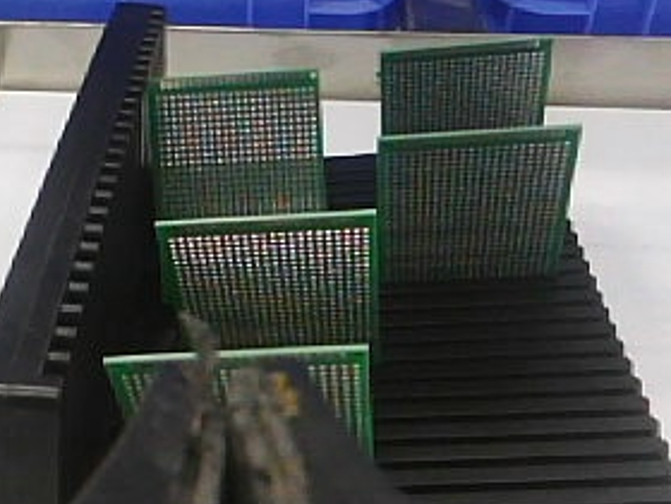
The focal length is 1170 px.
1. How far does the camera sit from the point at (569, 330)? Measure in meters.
About 0.386 meters.
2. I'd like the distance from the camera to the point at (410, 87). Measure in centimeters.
Its depth is about 42.4 centimeters.
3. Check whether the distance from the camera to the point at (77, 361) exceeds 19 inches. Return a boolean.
false
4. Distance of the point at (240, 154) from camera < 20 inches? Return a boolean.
true
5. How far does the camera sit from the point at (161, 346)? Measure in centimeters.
Depth: 35.2 centimeters.
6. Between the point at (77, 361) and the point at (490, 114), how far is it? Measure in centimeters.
Just about 22.0 centimeters.
